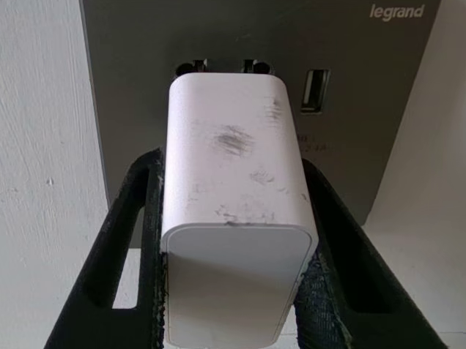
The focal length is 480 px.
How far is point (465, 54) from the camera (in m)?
0.137
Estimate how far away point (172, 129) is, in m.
0.112
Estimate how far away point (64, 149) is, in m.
0.163
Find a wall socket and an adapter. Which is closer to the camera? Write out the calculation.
Wall socket: at (371, 102), depth ≈ 13.9 cm
Adapter: at (230, 167), depth ≈ 10.1 cm
Depths: 10.1 < 13.9
Closer: adapter
